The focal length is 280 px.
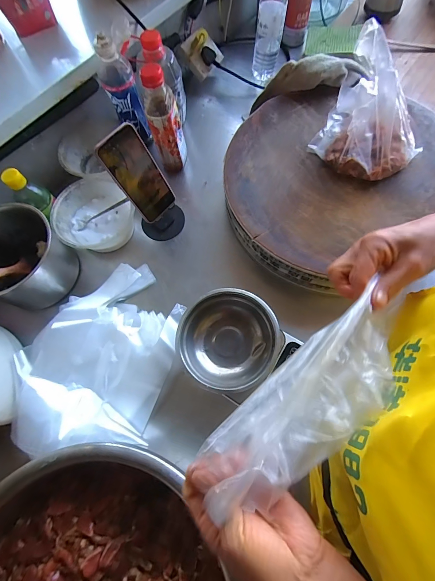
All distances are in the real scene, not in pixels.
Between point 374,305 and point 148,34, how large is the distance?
636 mm

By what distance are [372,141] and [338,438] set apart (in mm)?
521

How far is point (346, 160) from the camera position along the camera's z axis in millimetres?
516

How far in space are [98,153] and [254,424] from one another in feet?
1.404

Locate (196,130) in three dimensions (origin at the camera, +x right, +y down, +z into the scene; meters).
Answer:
(-0.053, -0.411, 0.715)

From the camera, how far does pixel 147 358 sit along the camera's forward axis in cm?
50.0

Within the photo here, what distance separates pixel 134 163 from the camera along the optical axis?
18.62 inches

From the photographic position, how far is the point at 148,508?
40.0 centimetres

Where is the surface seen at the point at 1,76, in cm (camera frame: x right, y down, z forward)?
(-44.5, -44.3, 58.3)

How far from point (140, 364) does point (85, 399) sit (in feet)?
0.326

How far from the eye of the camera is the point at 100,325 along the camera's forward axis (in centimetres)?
51.8

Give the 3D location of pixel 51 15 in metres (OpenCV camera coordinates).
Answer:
(-0.334, -0.555, 0.562)

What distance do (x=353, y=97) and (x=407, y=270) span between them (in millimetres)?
331

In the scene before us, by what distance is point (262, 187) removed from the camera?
1.763ft

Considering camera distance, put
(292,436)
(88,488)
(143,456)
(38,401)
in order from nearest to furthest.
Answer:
(292,436)
(143,456)
(88,488)
(38,401)

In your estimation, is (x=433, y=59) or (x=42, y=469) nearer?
(x=42, y=469)

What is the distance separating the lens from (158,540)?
388 mm

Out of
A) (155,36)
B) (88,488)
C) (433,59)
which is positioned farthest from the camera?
(433,59)

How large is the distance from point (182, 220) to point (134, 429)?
410 millimetres

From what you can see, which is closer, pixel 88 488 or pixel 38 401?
pixel 88 488

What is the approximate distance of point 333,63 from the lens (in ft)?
1.857

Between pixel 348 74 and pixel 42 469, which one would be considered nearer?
pixel 42 469

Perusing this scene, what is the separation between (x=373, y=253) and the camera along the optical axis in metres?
0.267
